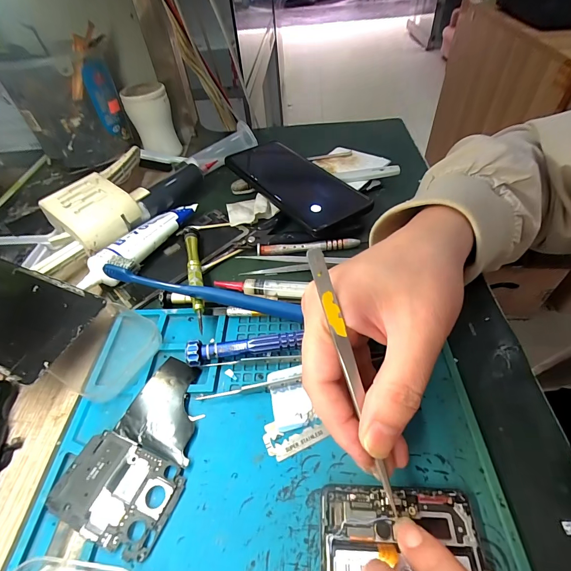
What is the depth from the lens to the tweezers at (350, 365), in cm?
15.7
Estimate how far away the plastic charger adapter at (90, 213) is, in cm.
29.9
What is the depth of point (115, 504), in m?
0.176
